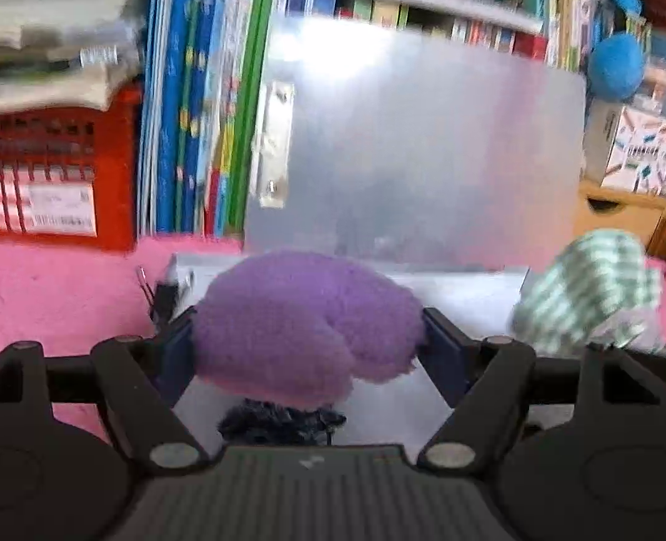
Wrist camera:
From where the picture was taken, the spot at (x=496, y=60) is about 37.4 centimetres away.
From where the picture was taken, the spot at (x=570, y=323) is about 17.8 centimetres away.
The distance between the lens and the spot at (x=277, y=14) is 33.4 centimetres.
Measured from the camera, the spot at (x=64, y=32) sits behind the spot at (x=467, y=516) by 19.8 centimetres.
